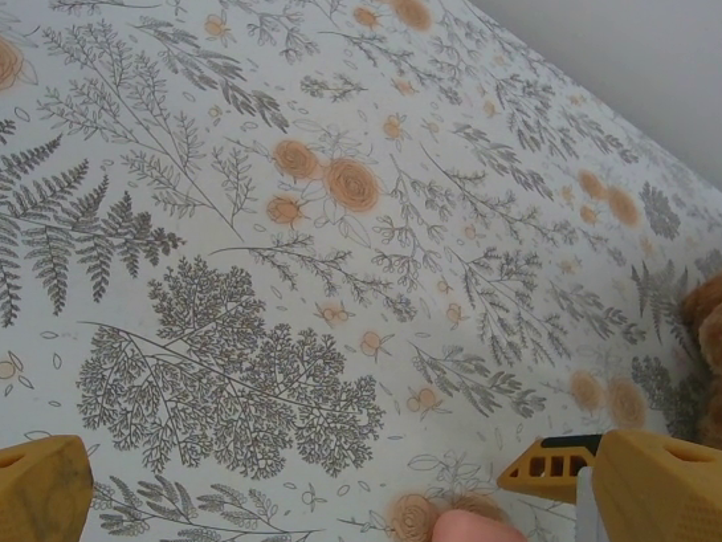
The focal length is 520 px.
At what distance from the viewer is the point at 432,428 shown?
0.308 meters

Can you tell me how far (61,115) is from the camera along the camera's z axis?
263 mm

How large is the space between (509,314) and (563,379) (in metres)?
0.060

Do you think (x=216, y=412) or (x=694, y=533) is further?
(x=216, y=412)

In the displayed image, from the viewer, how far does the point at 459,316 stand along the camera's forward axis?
1.146 ft

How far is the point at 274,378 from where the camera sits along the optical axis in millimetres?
271

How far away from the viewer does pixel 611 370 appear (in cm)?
40.5

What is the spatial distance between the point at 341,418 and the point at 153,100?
21.0cm

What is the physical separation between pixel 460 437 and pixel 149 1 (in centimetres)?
33.1

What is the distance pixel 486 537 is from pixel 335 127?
0.264m

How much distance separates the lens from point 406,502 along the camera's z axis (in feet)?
0.927

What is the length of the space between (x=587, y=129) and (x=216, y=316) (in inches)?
16.59

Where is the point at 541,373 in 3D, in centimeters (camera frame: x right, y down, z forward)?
(12.4, 7.1, 36.8)

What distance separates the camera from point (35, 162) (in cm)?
24.9

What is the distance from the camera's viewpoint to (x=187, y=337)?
0.256m

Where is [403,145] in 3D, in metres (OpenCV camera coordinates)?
(0.030, -0.092, 0.383)

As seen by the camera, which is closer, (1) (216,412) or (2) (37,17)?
(1) (216,412)

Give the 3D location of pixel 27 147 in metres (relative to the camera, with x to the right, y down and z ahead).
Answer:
(-0.167, -0.062, 0.249)

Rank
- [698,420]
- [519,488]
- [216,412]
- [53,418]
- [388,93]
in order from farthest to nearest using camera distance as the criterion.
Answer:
[698,420] → [388,93] → [519,488] → [216,412] → [53,418]

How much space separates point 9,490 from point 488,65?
489 mm

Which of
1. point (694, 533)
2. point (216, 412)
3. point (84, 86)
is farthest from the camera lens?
point (84, 86)

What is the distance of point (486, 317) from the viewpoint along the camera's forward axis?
0.361 metres

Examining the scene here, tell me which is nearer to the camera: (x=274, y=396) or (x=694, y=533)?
(x=694, y=533)
